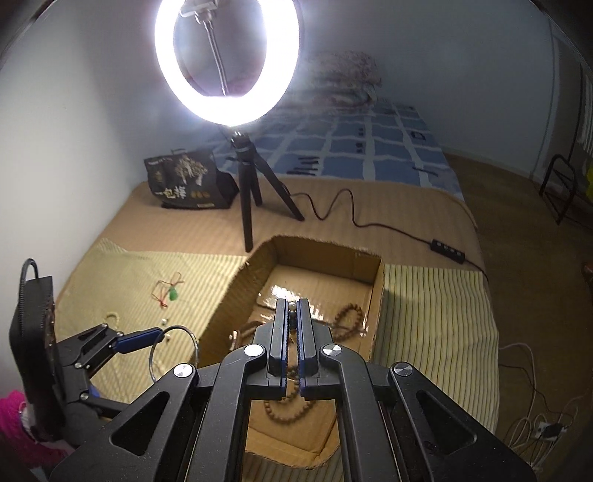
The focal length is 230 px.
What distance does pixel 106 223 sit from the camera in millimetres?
565

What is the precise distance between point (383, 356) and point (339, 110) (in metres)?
1.013

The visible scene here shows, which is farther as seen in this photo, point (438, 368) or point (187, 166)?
point (187, 166)

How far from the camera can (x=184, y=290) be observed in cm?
35.6

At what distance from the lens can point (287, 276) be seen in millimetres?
340

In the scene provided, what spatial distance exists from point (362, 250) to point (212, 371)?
0.806 feet

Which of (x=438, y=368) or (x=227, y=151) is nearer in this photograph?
(x=438, y=368)

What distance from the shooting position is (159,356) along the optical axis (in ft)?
0.907

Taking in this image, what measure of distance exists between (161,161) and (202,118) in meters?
0.231

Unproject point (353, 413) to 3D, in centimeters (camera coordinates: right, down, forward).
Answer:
(1.7, 4.6, 4.9)

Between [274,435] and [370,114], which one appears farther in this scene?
[370,114]

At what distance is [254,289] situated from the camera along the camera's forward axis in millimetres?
314

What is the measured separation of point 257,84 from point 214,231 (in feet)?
1.019

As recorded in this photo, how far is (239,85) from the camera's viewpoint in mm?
229

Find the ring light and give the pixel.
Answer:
(226, 63)

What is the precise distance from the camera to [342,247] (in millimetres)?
291

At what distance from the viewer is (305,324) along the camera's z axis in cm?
9.6

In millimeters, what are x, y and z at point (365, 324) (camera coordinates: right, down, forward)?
(94, 100, 269)
